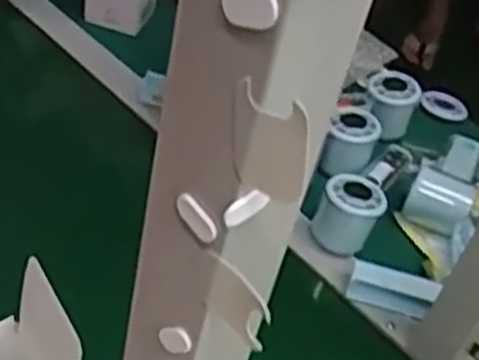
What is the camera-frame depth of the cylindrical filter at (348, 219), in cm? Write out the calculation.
Edges: (367, 178), (322, 248)
Real span across the view: about 7.9 cm
Apparent span = sqrt((367 - 322)^2 + (248 - 178)^2) = 83 px
Focal length: about 790 px
Distance from the camera = focal length * real span / apparent span = 790 * 7.9 / 83 = 75.2 cm
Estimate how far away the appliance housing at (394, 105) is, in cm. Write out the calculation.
Edges: (394, 70), (394, 140)
Real span across the view: about 7.7 cm
Apparent span = 140 - 70 = 70 px
Distance from the camera = focal length * real span / apparent span = 790 * 7.7 / 70 = 86.9 cm
